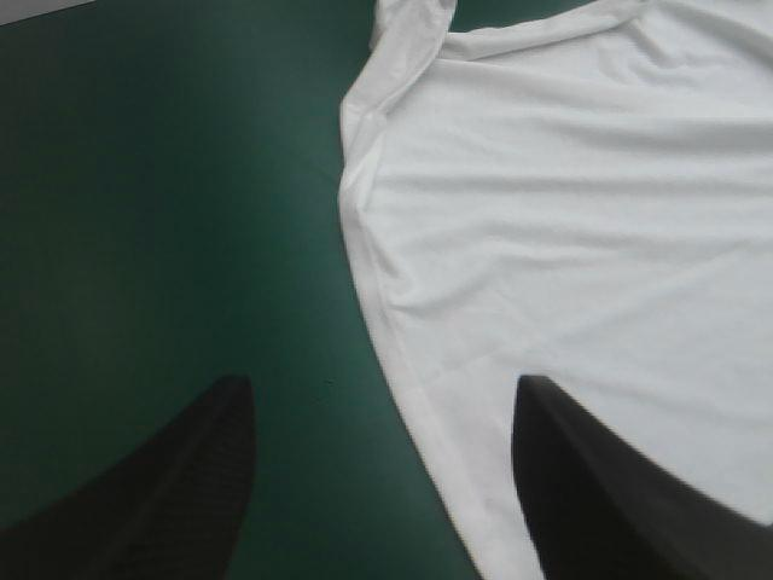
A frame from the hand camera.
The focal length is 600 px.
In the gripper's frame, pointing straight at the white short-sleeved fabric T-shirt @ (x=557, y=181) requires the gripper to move down.
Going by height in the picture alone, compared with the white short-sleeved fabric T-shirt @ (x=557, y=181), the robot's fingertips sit lower.
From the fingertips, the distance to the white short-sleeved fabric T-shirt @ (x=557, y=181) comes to 374 mm.
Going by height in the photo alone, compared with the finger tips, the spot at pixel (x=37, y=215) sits higher.
